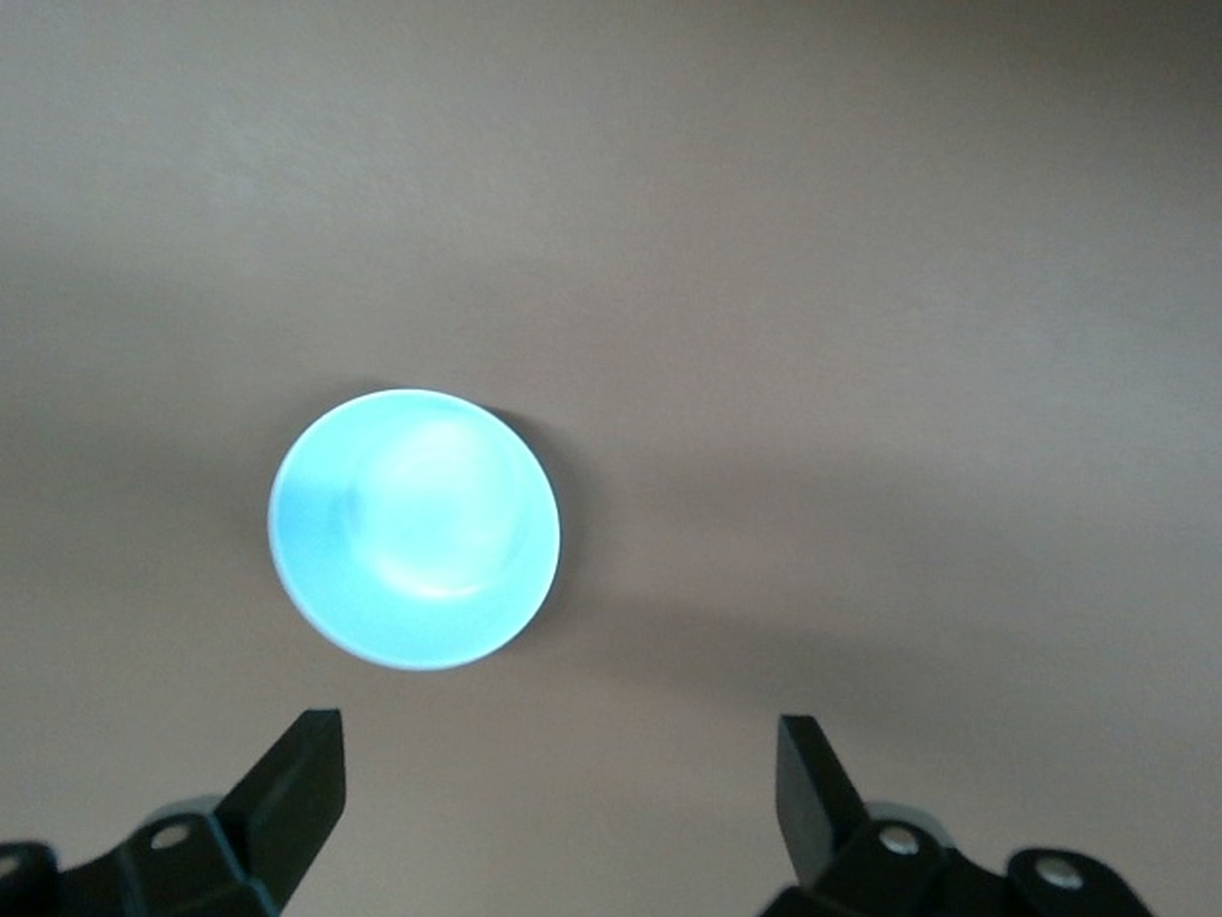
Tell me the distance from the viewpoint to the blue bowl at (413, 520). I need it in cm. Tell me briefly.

The z-distance from the camera to the blue bowl at (413, 520) is 34.2 centimeters.

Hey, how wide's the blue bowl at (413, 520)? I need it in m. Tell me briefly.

A grasp on the blue bowl at (413, 520) requires a jaw opening of about 0.119 meters.

